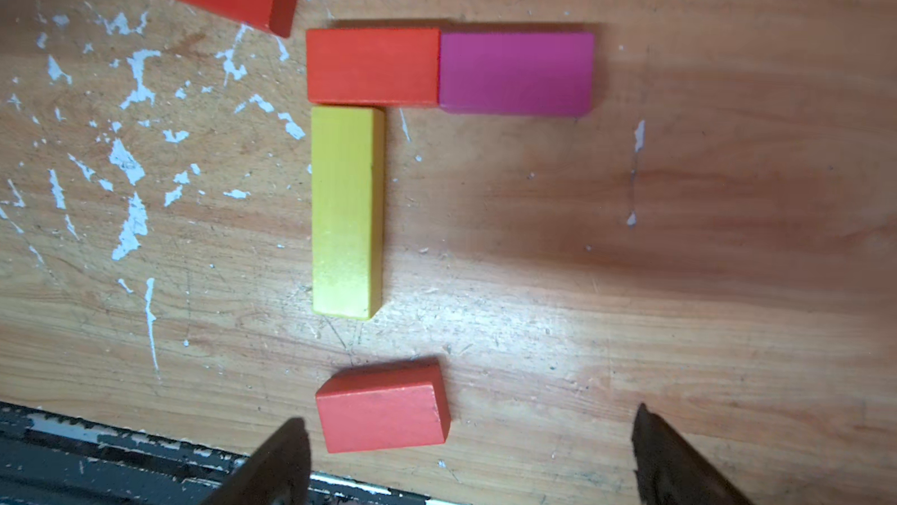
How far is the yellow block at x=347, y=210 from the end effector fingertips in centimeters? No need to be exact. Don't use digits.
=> Eleven centimetres
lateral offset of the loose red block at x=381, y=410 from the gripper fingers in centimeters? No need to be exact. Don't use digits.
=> Four centimetres to the left
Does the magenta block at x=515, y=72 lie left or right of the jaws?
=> Right
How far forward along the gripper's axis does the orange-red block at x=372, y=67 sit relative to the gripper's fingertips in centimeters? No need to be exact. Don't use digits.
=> Eleven centimetres
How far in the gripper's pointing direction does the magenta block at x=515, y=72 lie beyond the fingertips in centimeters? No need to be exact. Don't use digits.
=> Ten centimetres
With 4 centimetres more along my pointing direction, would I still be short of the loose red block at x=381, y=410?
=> Yes
